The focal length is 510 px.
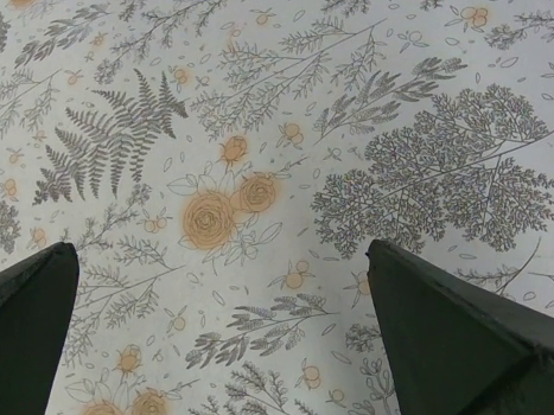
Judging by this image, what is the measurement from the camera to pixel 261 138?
37.7 centimetres

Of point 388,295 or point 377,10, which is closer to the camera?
point 388,295

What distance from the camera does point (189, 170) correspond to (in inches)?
15.24

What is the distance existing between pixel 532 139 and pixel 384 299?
0.238 meters

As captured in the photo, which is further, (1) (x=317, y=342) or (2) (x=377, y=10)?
(2) (x=377, y=10)

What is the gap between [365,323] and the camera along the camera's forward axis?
0.333 meters

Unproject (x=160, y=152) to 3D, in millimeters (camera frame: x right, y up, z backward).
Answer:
(-92, 43, -397)

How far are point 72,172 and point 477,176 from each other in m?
0.307

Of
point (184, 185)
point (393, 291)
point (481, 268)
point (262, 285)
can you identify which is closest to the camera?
point (393, 291)

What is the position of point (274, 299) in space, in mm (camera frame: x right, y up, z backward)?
(-3, -62, -351)

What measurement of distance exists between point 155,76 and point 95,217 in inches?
4.95

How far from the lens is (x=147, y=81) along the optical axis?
0.413 metres

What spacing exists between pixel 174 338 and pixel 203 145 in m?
0.144

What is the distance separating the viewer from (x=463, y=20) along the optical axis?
0.356m

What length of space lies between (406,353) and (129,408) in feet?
0.962

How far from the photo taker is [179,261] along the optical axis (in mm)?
374

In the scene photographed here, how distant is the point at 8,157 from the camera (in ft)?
1.433

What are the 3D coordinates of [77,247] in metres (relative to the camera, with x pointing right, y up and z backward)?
(-0.161, -0.032, -0.399)

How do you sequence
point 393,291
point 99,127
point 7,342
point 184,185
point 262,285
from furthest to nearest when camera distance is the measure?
point 99,127 > point 184,185 > point 262,285 > point 393,291 > point 7,342

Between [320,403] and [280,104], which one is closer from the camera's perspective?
[320,403]

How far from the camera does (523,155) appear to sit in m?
0.330

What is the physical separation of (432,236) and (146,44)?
0.274 m

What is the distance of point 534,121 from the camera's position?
1.090 ft
